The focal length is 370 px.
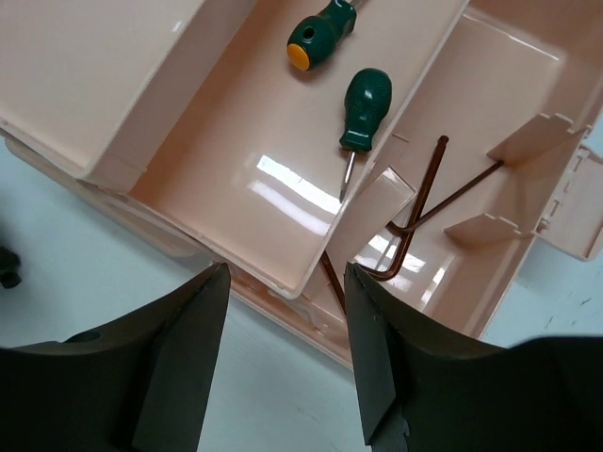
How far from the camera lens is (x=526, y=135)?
343mm

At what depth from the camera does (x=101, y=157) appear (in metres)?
0.186

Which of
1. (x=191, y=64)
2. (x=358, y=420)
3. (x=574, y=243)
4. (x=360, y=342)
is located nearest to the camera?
(x=360, y=342)

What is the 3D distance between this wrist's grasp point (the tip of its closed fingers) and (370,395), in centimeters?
6.3

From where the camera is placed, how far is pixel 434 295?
387 millimetres

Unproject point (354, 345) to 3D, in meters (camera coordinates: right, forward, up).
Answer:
(0.018, 0.125, -0.039)

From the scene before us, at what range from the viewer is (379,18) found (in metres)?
0.300

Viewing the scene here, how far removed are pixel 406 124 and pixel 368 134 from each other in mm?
170

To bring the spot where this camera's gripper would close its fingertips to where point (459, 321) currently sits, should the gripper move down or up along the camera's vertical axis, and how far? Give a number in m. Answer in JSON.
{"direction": "down", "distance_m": 0.061}

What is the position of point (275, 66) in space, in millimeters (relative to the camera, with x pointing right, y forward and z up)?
(-21, 301, 135)

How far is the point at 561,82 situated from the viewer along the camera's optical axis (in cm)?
39.9

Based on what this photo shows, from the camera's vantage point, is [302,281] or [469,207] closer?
[302,281]

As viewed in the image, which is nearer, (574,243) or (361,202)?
(574,243)

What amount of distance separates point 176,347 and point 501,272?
0.287 m

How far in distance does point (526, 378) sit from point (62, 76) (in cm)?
28.6

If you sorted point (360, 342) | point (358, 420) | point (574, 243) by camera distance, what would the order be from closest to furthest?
point (360, 342), point (574, 243), point (358, 420)

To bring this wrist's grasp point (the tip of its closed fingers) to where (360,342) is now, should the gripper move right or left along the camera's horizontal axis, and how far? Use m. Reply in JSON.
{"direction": "right", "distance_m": 0.024}

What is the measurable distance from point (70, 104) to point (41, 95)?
0.065 ft

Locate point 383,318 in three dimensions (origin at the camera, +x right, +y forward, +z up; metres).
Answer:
(0.020, 0.090, -0.021)

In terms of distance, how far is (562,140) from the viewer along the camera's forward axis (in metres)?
0.321

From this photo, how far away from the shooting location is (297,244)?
0.277 m

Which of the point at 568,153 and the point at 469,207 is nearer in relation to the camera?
the point at 568,153

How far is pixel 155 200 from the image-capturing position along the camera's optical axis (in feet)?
0.943

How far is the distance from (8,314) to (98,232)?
13.8 cm

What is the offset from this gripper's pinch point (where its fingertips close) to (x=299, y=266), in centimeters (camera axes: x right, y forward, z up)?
(0.4, 12.3, -0.9)

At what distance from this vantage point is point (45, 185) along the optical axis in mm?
438

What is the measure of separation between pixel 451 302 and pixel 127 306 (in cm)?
34.4
